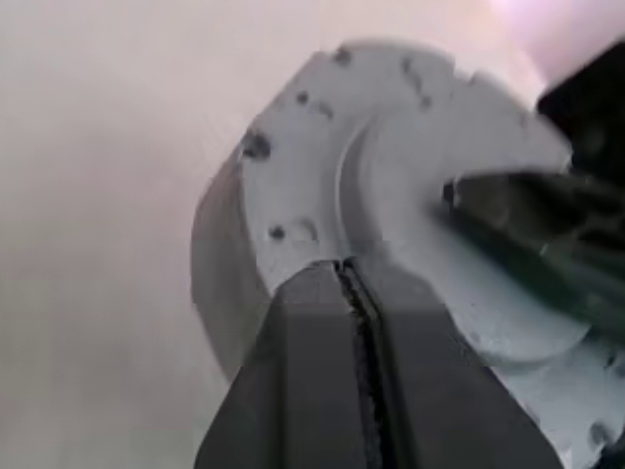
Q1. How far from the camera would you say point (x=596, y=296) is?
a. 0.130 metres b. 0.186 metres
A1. a.

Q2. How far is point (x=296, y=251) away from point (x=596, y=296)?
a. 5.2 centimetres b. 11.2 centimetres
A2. a.

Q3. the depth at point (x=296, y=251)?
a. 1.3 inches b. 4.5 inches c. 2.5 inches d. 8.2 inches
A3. b.

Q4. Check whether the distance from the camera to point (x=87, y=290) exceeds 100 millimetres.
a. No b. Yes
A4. b.

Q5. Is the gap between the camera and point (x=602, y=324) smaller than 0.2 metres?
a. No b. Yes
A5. b.

